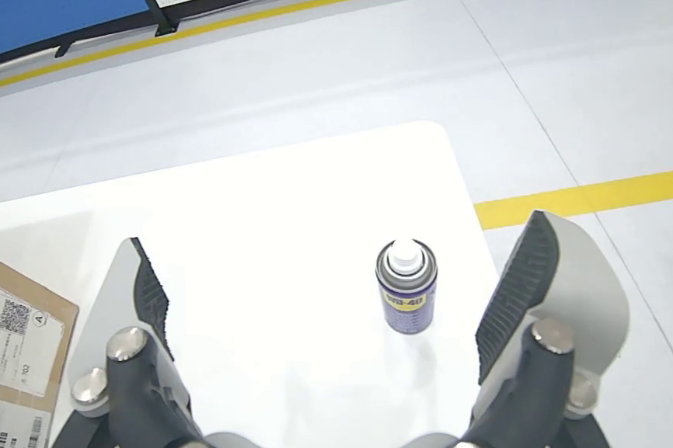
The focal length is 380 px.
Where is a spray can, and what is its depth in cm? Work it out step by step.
Pixel: (406, 287)
Endpoints: (378, 286), (436, 286)
Apparent size = 436 - 378 = 58 px
Real size ~ 4.1 cm
Depth = focal length * real size / apparent size = 380 * 4.1 / 58 = 26.9 cm
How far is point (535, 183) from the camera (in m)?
1.156
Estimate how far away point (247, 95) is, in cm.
167.5
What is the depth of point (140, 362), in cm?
7.5
